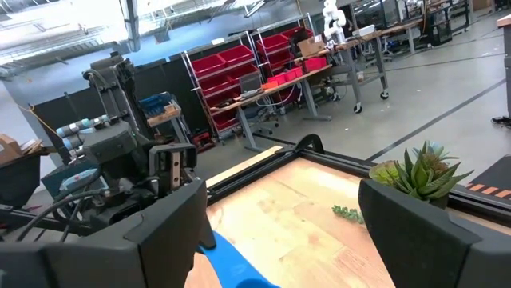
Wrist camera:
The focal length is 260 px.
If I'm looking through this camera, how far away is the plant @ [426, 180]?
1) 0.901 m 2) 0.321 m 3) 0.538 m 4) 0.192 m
2
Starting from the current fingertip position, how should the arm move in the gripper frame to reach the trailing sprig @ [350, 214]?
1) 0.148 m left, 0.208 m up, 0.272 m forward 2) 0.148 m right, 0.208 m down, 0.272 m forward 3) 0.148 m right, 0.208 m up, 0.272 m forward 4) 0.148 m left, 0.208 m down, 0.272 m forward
2
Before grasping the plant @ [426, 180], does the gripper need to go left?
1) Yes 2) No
2
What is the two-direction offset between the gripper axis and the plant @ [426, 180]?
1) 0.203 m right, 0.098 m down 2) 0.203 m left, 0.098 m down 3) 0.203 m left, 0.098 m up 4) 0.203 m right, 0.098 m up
1
